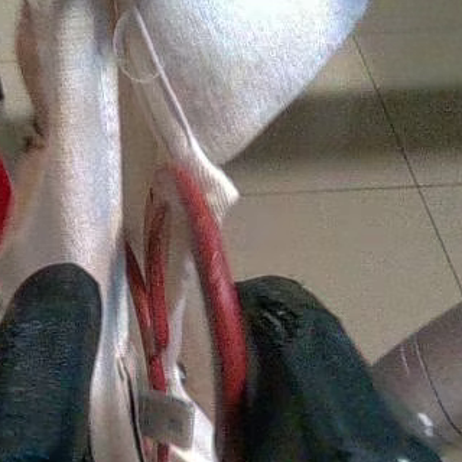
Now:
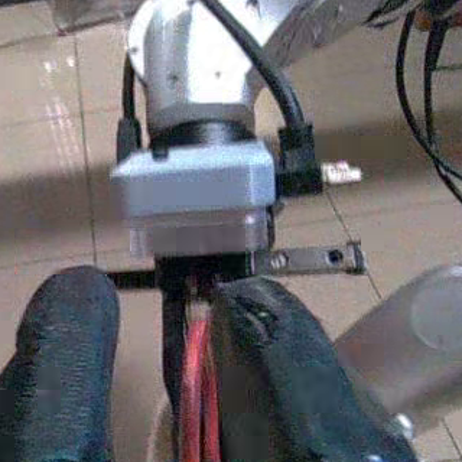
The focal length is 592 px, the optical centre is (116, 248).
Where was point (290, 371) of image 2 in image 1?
on the gripper
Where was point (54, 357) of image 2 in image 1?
on the gripper
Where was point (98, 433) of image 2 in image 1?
on the gripper
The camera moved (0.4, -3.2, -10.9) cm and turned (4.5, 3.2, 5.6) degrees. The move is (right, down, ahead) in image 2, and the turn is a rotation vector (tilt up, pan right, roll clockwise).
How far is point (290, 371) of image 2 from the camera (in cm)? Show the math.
Same point in image 1: it moves with the camera, so can't triangulate
Depth: about 7.0 cm
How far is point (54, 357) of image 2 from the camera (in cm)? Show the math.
Same point in image 1: it moves with the camera, so can't triangulate
Depth: about 7.2 cm
